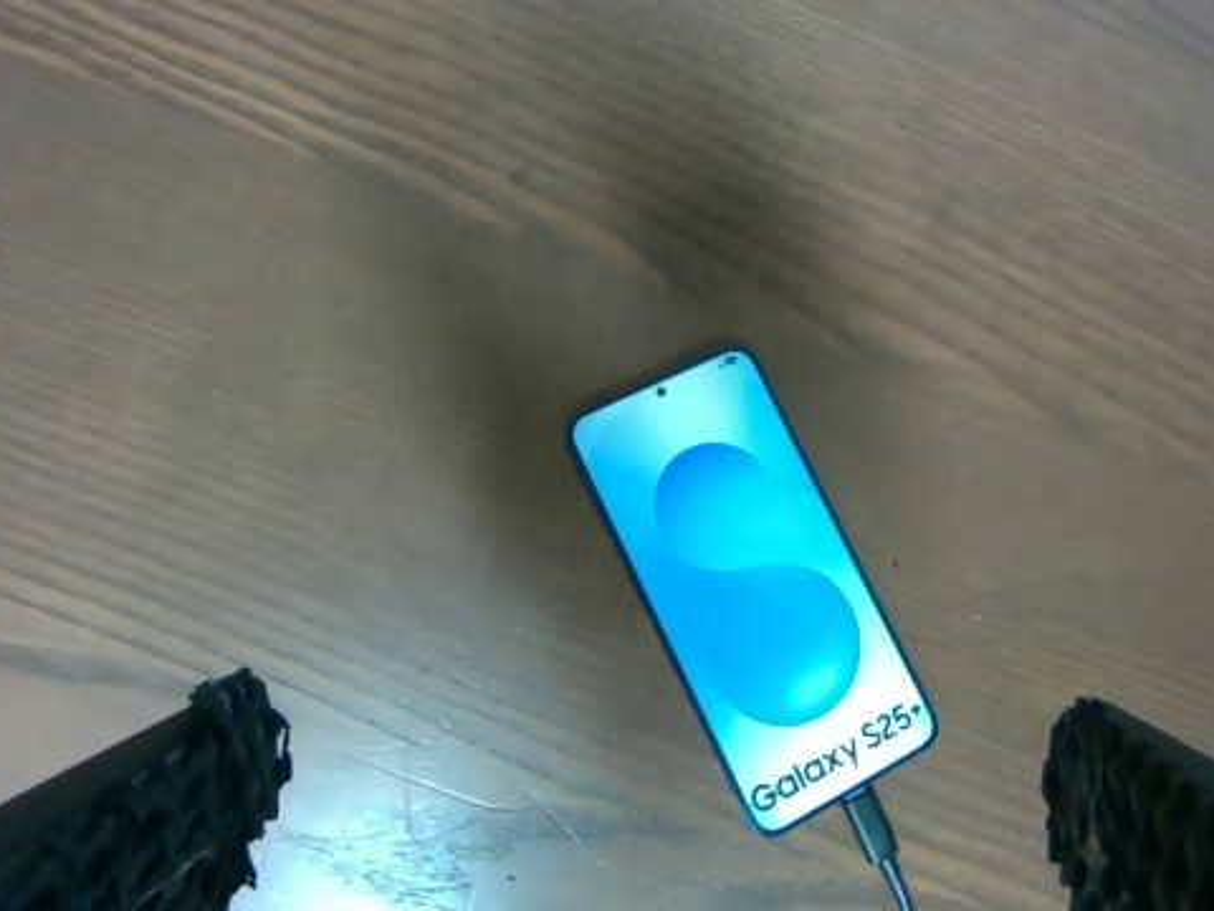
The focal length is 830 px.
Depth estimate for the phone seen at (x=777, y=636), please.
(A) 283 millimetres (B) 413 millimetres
A
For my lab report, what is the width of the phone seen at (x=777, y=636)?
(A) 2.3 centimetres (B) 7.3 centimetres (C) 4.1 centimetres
B
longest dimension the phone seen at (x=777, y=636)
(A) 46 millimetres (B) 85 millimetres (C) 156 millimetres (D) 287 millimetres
C
